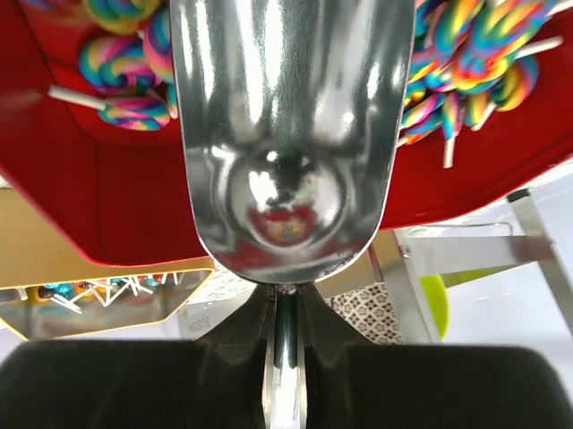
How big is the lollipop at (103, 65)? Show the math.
True span ≈ 1.9 cm
Edge pixels: (80, 66), (148, 64)
Span in the image = √((148 - 80)² + (66 - 64)²) = 68 px
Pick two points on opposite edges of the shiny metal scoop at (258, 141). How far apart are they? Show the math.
True span ≈ 6.2 cm
Edge pixels: (184, 141), (394, 141)
Span in the image = 394 - 184 = 210 px
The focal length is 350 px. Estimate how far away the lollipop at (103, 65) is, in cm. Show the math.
Depth = focal length · true span / span in the image = 350 · 1.9 / 68 = 9.8 cm
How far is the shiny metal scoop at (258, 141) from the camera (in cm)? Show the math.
Depth = focal length · true span / span in the image = 350 · 6.2 / 210 = 10.3 cm
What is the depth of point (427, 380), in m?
0.03
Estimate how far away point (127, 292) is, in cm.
35.5
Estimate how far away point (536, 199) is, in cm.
41.8
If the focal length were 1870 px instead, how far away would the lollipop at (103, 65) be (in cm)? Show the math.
Depth = focal length · true span / span in the image = 1870 · 1.9 / 68 = 52.2 cm
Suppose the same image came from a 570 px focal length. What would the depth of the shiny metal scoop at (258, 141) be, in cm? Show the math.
Depth = focal length · true span / span in the image = 570 · 6.2 / 210 = 16.8 cm
